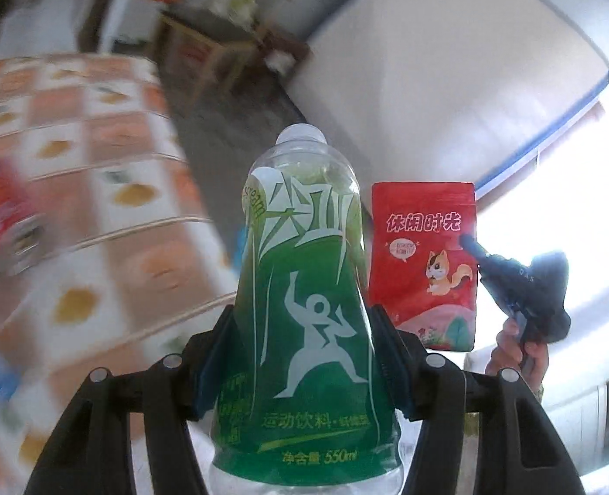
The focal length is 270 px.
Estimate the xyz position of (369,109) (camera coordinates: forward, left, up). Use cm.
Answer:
(134.0, -36.6, 77.7)

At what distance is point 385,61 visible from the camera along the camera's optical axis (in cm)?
121.5

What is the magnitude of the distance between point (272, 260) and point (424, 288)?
0.251 meters

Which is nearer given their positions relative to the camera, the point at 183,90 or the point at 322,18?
the point at 183,90

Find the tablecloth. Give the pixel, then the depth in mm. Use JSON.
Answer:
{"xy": [99, 210], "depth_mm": 211}

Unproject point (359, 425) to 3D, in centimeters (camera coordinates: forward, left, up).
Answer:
(6.6, -1.6, -5.3)

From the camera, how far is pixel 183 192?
0.287 meters

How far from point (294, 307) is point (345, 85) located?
1664mm

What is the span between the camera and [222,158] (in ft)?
3.386

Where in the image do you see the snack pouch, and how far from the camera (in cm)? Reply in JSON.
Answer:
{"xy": [424, 262], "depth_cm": 30.1}

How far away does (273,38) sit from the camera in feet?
3.435

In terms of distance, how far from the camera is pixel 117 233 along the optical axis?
0.214m

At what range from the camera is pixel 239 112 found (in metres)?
1.270

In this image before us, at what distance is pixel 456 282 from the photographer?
279 millimetres

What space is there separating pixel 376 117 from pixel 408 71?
1.106 feet

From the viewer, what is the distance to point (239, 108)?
1.288 metres

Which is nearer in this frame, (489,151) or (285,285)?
(285,285)

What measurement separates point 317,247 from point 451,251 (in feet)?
0.833

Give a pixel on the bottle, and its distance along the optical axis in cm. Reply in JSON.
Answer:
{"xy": [304, 315], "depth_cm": 8.8}

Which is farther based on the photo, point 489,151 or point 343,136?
point 343,136
